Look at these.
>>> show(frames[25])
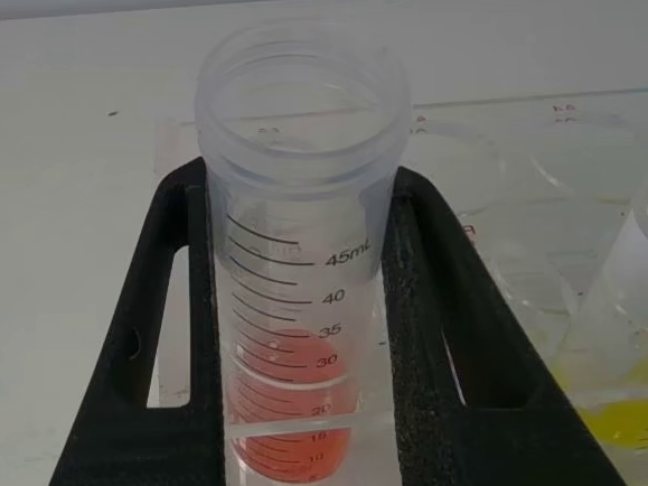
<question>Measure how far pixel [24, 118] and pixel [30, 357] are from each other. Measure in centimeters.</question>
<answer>I get 11.8 centimetres.</answer>
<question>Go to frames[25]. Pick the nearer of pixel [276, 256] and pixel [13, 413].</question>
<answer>Closer: pixel [276, 256]</answer>
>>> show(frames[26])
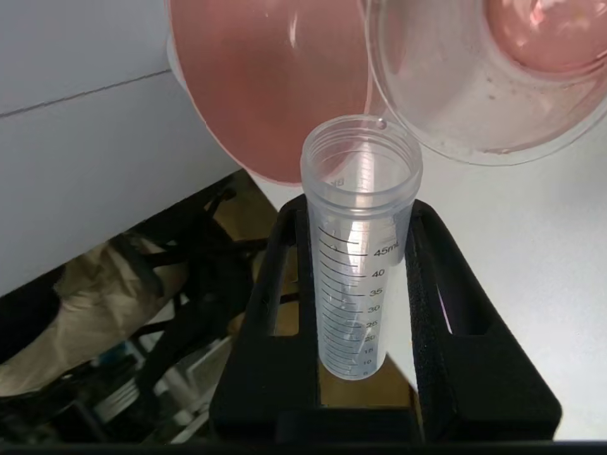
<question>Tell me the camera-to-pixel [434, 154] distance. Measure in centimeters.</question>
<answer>Its depth is about 26.7 centimetres.</answer>
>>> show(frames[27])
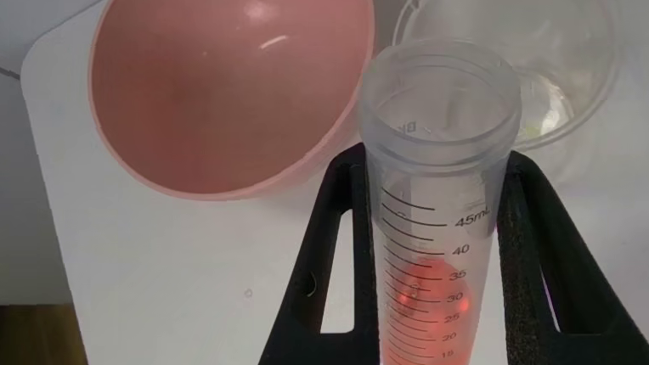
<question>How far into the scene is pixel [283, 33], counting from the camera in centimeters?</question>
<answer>About 33.6 centimetres from the camera.</answer>
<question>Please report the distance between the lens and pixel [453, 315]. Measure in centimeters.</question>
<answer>The depth is 13.2 centimetres.</answer>
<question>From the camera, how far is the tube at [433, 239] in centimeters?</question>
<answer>Around 11.5 centimetres.</answer>
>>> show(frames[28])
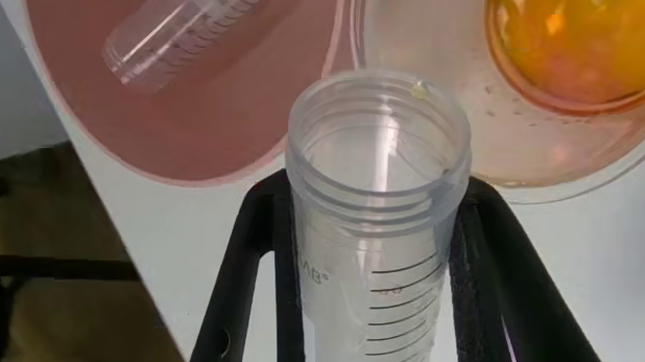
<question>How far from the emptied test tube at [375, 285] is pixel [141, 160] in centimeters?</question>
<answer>17.6 centimetres</answer>
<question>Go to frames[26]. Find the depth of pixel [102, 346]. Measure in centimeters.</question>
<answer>Looks like 109.9 centimetres.</answer>
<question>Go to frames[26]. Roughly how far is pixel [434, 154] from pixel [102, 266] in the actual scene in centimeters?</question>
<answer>roughly 101.0 centimetres</answer>
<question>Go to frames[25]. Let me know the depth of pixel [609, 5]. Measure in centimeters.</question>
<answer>Somewhere near 36.3 centimetres.</answer>
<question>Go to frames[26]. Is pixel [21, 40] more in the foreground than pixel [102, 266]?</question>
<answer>Yes.</answer>
